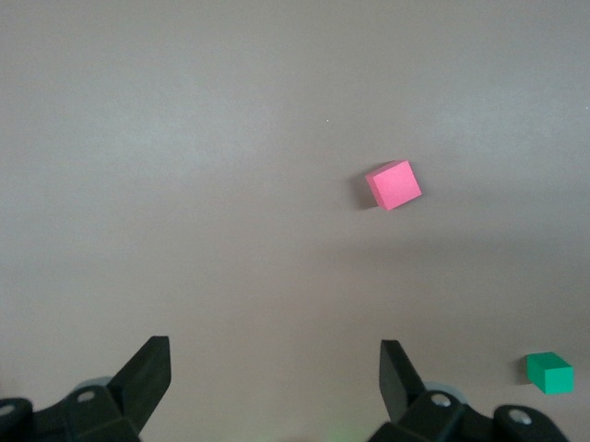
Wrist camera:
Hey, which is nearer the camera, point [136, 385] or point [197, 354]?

point [136, 385]

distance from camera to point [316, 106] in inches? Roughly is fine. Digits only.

23

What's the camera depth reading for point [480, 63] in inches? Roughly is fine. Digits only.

23

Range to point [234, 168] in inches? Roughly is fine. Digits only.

24

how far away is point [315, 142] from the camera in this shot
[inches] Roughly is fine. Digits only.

24

